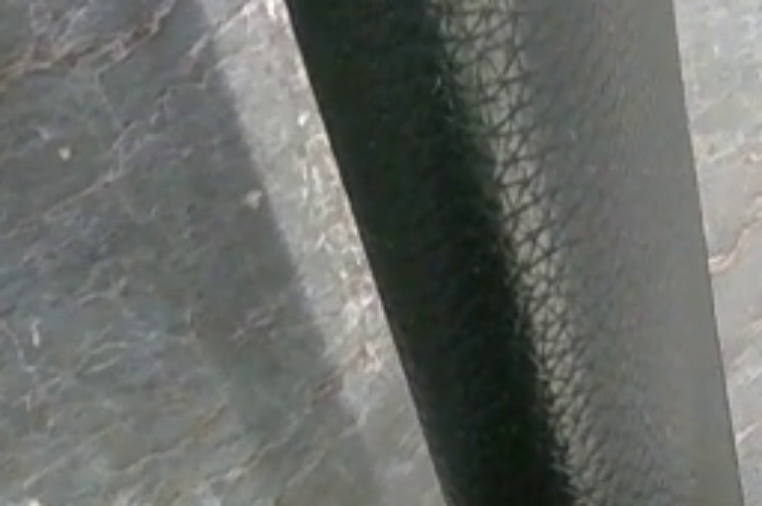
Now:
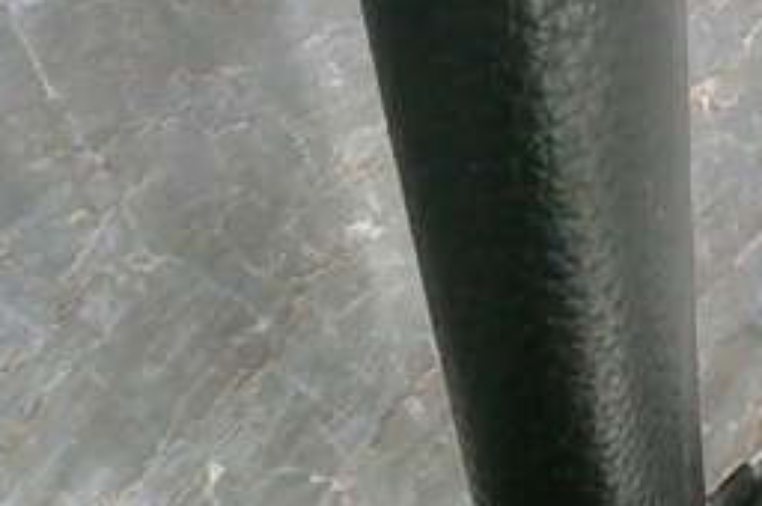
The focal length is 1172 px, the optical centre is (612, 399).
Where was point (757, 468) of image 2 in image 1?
out of view
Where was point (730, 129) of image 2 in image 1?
out of view
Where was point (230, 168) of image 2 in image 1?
hidden
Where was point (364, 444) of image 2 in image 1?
out of view
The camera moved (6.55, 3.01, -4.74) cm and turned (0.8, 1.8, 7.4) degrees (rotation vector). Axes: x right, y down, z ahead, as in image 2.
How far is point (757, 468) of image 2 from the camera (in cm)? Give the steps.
Match in image 1: out of view, so can't triangulate
Estimated depth: about 51.8 cm
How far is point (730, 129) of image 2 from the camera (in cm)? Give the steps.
Match in image 1: out of view, so can't triangulate
Estimated depth: about 48.2 cm
